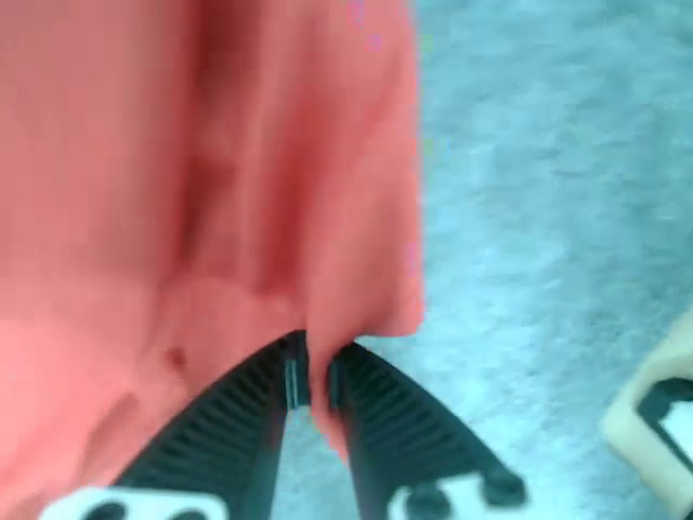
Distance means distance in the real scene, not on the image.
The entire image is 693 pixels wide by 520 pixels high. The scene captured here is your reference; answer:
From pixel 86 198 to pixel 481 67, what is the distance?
99 mm

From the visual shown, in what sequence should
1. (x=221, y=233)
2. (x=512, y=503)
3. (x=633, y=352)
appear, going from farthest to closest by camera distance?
(x=633, y=352) > (x=221, y=233) > (x=512, y=503)

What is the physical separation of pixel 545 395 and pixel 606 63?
4.00 inches

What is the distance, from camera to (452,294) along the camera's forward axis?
14.3 centimetres

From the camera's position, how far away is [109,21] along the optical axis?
100 mm

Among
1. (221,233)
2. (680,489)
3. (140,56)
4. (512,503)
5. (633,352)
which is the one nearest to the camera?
(512,503)

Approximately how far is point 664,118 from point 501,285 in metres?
0.057

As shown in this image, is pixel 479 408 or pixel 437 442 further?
pixel 479 408

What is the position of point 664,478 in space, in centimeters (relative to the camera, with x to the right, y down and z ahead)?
(11.9, 8.1, 18.2)

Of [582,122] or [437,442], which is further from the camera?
[582,122]

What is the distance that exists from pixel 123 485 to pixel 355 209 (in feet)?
0.245

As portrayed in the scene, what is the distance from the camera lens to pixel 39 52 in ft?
0.337

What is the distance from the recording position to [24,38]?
101 millimetres

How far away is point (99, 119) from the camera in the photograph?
10.9 centimetres

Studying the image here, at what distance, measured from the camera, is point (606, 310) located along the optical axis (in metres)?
0.145

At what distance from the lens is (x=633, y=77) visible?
11.6 centimetres

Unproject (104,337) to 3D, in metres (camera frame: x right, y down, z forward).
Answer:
(-0.067, 0.021, 0.137)

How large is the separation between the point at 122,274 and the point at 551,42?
0.393 feet

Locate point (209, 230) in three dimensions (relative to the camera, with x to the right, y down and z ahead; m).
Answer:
(-0.035, -0.008, 0.126)

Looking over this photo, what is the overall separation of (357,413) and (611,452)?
12.1cm

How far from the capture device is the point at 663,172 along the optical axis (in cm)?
12.6

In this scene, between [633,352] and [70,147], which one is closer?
[70,147]

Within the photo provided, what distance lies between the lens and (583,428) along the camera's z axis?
0.551 feet
